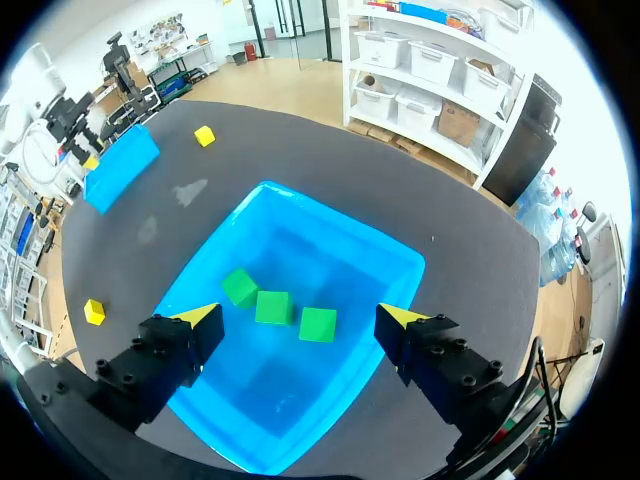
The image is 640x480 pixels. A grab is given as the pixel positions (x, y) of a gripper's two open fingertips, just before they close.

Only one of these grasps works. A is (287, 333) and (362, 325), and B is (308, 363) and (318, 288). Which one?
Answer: B

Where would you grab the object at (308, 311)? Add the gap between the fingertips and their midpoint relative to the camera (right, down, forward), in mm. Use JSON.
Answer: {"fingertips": [[311, 362], [326, 290]], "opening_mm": 73, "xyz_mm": [11, 88, 187]}

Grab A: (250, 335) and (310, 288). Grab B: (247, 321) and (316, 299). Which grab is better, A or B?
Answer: A

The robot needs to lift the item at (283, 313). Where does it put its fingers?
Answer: [[276, 339], [283, 284]]

